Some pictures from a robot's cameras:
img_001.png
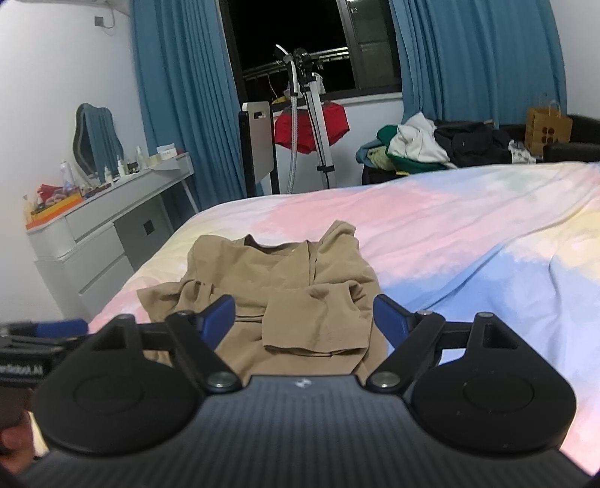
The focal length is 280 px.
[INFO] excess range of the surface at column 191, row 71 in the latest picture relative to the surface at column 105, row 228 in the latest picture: 50.8 centimetres
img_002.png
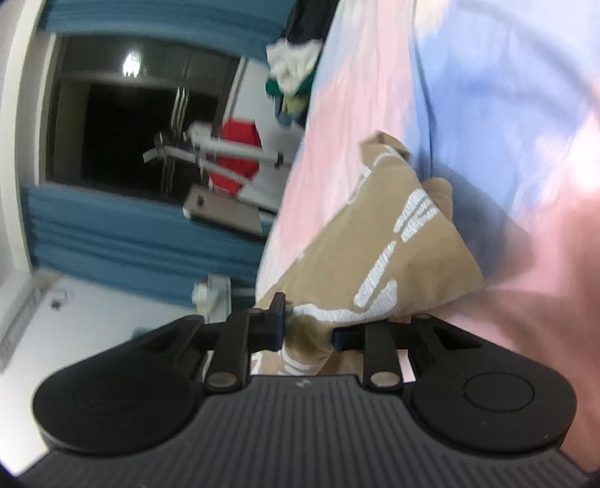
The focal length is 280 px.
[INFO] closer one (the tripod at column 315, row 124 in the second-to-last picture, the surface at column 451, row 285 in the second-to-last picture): the surface at column 451, row 285 in the second-to-last picture
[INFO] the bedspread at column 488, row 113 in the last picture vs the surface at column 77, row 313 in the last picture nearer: the bedspread at column 488, row 113 in the last picture
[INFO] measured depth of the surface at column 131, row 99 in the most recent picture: 149.9 centimetres
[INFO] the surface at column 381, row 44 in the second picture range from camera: 35.2 centimetres
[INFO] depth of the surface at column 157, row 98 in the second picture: 156.3 centimetres
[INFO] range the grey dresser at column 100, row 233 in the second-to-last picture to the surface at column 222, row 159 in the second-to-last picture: 100.0 centimetres
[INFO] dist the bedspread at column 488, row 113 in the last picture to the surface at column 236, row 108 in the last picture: 162.8 centimetres
